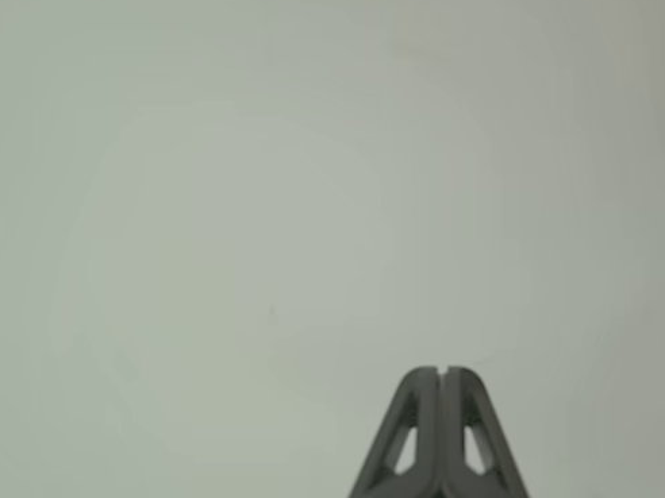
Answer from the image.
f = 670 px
camera range to the surface at [533, 158]:
64 centimeters
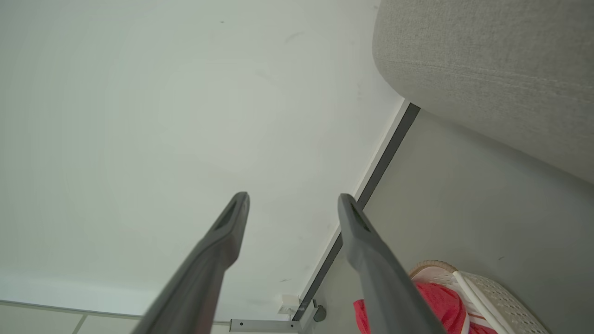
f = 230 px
camera range to the surface at [139, 192]:
72 centimeters
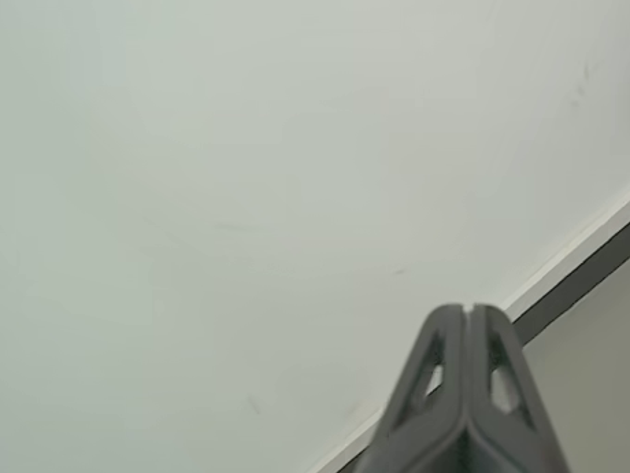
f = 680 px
camera range to the surface at [55, 54]:
69 centimeters
